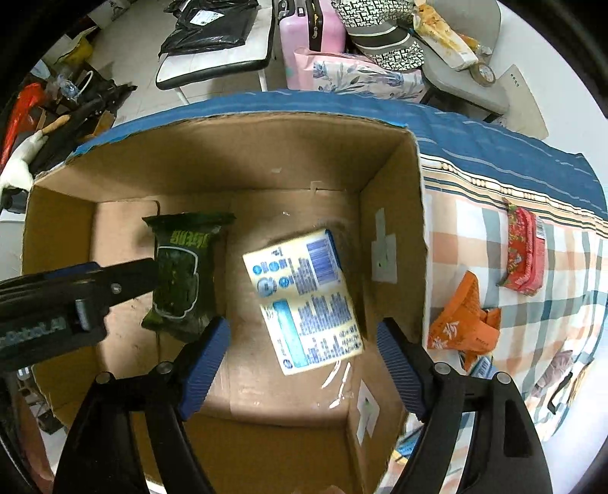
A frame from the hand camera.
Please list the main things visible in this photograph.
Cardboard box, several packets, gripper, checked cloth, chairs, suitcase.
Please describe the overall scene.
An open cardboard box holding two packages stands in front of a black gripper. To its right, more packets lie on a checked cloth with a blue border. Seats, luggage and assorted belongings can be seen in the background.
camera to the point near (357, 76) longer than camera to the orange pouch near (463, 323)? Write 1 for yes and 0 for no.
1
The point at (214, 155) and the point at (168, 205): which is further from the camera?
point at (168, 205)
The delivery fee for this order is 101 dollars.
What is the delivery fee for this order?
101 dollars
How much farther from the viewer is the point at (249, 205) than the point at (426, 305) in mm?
105
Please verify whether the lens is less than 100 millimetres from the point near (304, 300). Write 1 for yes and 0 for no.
0
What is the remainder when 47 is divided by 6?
The remainder is 5.
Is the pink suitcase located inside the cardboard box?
No, it is outside the box.
